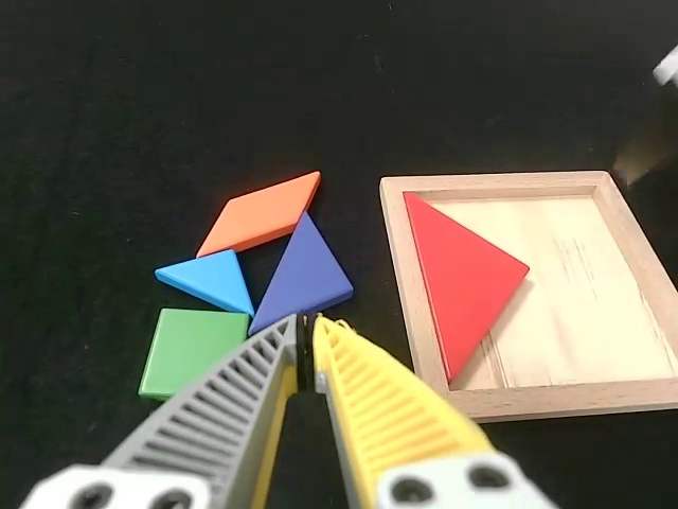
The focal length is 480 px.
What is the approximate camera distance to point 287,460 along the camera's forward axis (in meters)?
0.166

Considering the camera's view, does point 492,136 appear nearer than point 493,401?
No

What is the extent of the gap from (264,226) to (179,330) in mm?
57

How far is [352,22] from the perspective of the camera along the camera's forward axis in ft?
1.021

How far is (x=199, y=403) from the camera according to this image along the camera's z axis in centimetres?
9.8

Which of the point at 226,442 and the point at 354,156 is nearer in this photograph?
the point at 226,442

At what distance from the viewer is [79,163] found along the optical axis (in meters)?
0.230

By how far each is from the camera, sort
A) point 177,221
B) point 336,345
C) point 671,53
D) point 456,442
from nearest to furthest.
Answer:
point 456,442
point 336,345
point 177,221
point 671,53

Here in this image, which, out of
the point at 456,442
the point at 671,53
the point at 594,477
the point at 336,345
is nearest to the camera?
the point at 456,442

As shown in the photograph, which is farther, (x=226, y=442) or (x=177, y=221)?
(x=177, y=221)

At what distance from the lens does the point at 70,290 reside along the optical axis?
0.194 metres

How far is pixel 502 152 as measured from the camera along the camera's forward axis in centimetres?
25.6

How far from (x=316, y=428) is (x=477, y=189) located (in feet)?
0.441

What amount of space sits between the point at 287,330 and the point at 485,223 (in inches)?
5.30

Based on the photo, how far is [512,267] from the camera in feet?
0.675

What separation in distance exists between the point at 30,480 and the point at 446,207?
196mm

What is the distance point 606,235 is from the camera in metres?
0.228

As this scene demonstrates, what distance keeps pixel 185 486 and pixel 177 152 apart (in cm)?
19.5

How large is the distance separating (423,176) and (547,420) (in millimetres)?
118

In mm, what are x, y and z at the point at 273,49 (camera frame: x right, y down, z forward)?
(-32, -119, 290)

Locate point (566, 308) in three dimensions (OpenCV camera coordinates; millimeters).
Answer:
(101, 25, 205)

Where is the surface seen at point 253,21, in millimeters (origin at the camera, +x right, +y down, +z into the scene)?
(-46, -142, 304)

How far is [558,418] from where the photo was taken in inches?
7.11
